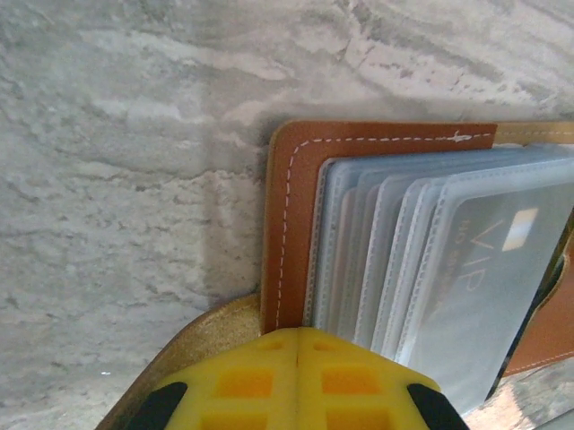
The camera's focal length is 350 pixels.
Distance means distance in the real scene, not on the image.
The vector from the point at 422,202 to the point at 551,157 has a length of 1.6in.
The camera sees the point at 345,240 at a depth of 3.0in.
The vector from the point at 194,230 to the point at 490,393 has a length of 4.6in.
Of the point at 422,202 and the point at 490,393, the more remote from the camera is the point at 490,393.
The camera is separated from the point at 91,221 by 2.5in.
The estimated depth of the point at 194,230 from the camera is 2.9in.
